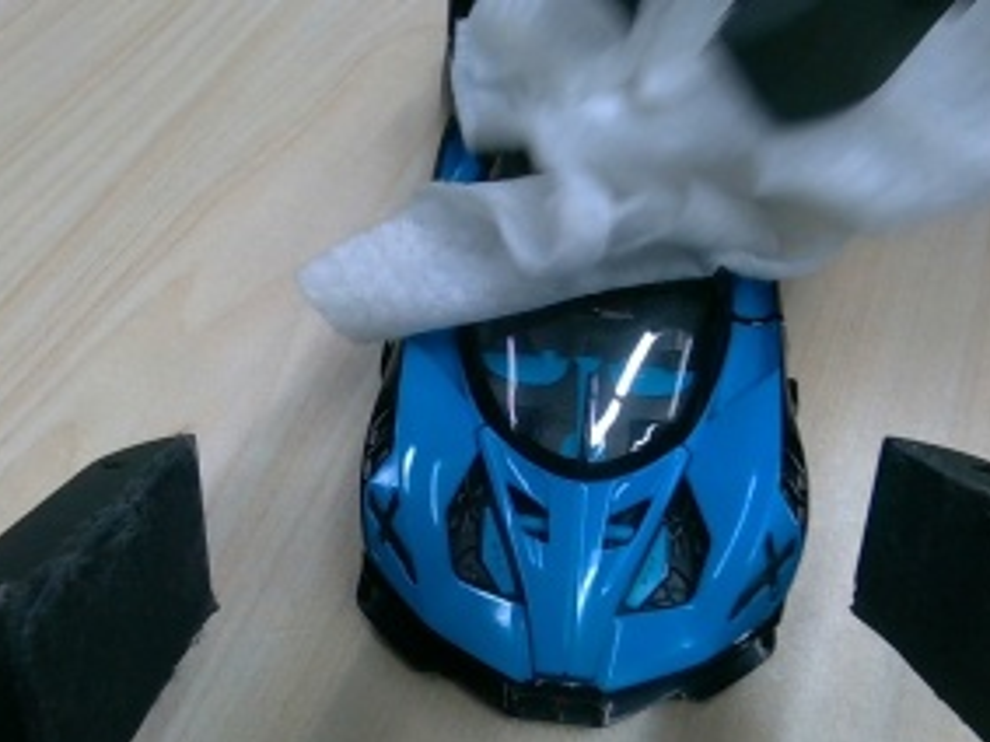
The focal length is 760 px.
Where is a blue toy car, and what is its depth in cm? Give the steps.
Location: (589, 509)
Edge pixels: (364, 544), (803, 478)
Size in pixels = sqrt((803 - 364)^2 + (544 - 478)^2) = 444 px
True size ≈ 6.7 cm
Depth = focal length * true size / size in pixels = 760 * 6.7 / 444 = 11.5 cm
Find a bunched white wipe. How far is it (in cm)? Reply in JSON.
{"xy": [701, 194], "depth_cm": 10.7}
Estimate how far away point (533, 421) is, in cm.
12.0
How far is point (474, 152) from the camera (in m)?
0.14
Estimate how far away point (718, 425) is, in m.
0.12
